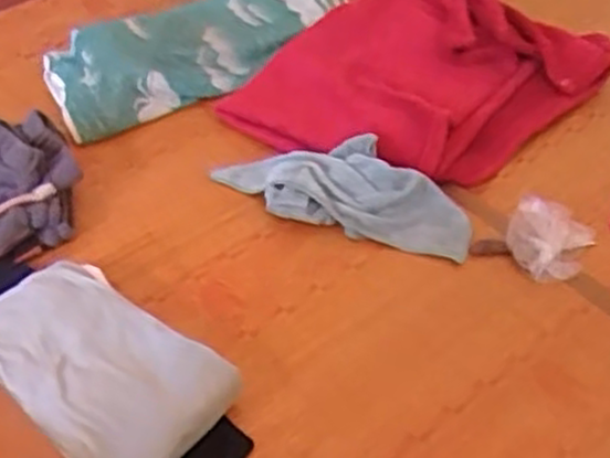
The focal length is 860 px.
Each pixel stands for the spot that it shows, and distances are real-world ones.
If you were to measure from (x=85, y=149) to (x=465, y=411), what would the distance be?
23.14 inches

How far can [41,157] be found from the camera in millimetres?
952

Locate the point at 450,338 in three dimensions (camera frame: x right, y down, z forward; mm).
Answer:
(150, 113, 889)

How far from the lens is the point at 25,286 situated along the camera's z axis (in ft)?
2.806

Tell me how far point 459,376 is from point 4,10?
88.2 cm

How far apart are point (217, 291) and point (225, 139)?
25.9 cm

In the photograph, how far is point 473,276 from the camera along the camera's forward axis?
3.098 feet

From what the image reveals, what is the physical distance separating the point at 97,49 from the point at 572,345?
715mm

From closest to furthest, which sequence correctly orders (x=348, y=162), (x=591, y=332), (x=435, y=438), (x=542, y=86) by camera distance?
1. (x=435, y=438)
2. (x=591, y=332)
3. (x=348, y=162)
4. (x=542, y=86)

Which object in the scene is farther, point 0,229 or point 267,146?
point 267,146

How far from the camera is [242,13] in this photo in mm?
1234

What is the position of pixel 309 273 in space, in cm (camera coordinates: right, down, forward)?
(0.5, 4.9, 94.3)

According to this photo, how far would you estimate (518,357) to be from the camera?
0.874 meters

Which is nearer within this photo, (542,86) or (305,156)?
(305,156)

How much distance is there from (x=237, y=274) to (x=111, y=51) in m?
0.399

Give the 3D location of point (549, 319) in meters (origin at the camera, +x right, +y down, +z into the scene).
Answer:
(0.258, 0.095, 0.907)

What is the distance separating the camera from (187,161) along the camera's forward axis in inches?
42.71

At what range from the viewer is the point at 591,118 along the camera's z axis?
1131mm

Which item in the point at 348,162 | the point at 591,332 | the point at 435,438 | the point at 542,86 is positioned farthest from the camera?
the point at 542,86

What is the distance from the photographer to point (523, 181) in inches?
41.63

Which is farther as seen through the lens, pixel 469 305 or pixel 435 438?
pixel 469 305

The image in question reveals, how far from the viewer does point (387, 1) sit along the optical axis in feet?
4.182

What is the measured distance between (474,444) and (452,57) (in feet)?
1.858
